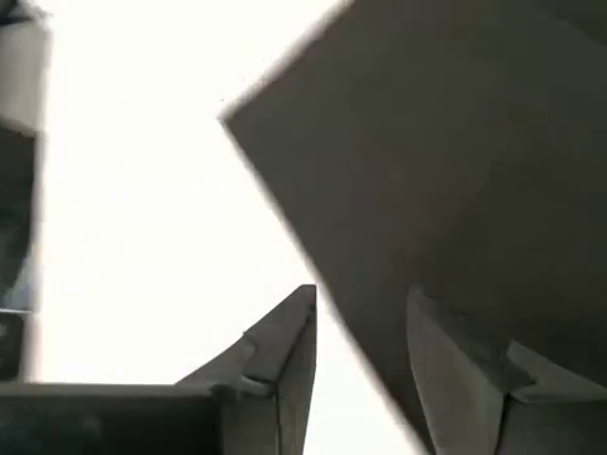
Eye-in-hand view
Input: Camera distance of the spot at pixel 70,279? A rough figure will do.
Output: 283 millimeters from the camera.
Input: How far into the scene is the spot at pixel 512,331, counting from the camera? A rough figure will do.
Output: 128 millimeters.
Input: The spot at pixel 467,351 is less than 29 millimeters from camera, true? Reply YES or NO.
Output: NO
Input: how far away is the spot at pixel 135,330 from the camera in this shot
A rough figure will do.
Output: The camera is 228 millimeters from the spot at pixel 135,330.
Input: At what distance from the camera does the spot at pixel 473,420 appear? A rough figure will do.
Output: 66 millimeters or so.
